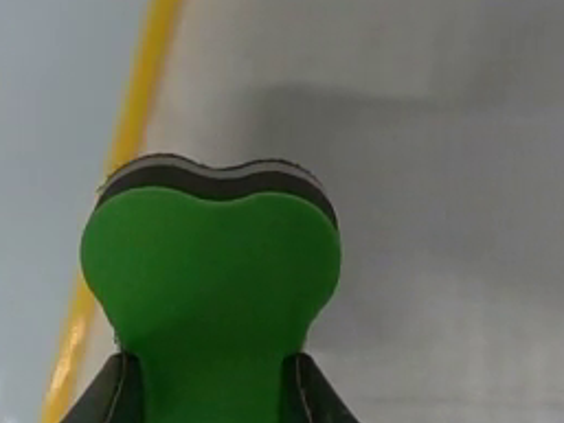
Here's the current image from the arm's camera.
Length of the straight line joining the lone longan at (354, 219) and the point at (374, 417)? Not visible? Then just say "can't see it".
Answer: can't see it
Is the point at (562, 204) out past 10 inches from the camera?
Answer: No.
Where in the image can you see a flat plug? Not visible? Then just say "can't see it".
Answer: can't see it
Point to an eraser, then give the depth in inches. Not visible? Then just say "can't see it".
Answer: (213, 288), 5.6 inches
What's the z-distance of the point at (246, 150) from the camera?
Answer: 7.7 inches.
